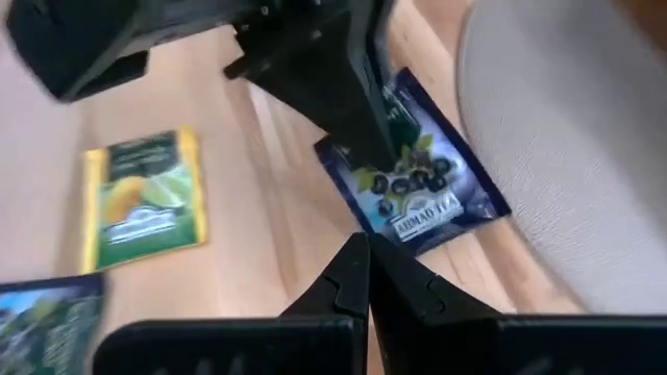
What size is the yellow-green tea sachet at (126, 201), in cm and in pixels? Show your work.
Actual size ≈ 6.7 cm
Endpoints: (84, 212), (200, 184)
Size in the image = √((200 - 84)² + (212 - 184)²) = 119 px
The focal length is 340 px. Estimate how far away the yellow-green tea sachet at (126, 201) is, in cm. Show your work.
Distance from the camera = focal length · actual size / size in the image = 340 · 6.7 / 119 = 19.1 cm
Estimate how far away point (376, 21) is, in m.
0.131
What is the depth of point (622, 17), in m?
0.227
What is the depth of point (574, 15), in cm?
23.1
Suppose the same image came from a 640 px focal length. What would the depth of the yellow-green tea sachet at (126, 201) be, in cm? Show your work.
Distance from the camera = focal length · actual size / size in the image = 640 · 6.7 / 119 = 36.0 cm
